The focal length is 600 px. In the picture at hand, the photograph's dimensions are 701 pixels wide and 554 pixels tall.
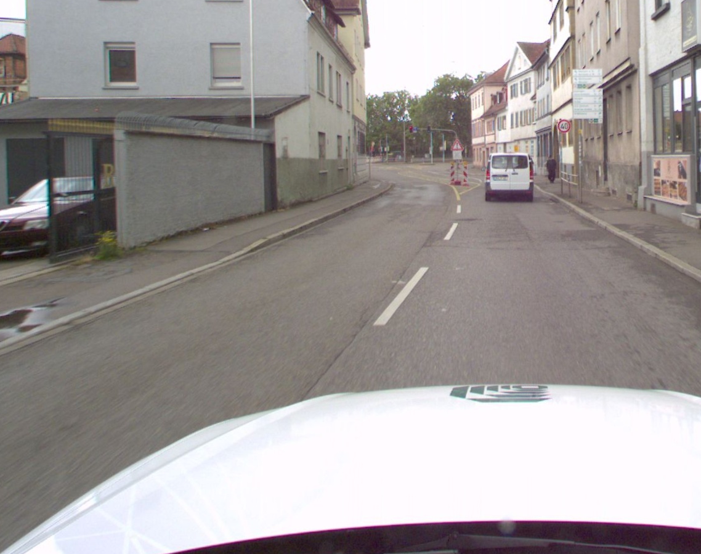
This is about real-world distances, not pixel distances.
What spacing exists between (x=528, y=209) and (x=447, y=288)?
1238cm

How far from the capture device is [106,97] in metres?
23.3

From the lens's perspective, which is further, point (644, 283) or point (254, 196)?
point (254, 196)

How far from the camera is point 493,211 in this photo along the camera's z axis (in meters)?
17.8

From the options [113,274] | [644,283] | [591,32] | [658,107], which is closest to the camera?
[644,283]

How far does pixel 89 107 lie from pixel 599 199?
58.4 ft

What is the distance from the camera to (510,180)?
21066 millimetres

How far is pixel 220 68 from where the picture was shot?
2289 centimetres

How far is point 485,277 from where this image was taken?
799 centimetres

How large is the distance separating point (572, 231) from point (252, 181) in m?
9.24

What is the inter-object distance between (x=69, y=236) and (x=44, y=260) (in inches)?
22.5

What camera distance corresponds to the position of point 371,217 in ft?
59.0

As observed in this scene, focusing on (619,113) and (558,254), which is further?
(619,113)

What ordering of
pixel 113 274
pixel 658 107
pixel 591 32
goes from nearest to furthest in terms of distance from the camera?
pixel 113 274 < pixel 658 107 < pixel 591 32

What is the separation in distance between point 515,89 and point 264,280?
56752mm

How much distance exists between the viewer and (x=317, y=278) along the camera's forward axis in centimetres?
873

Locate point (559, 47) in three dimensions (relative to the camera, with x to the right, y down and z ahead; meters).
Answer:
(12.62, -13.68, 33.54)

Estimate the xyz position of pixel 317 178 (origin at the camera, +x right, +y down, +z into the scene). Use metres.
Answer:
(-1.23, -3.85, 24.43)

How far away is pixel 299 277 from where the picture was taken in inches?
349

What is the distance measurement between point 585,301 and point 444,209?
43.1 ft

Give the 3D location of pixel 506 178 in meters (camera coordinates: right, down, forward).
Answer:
(5.65, -3.42, 21.07)

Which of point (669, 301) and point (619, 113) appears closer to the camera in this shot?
point (669, 301)

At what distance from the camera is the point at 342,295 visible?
24.5ft
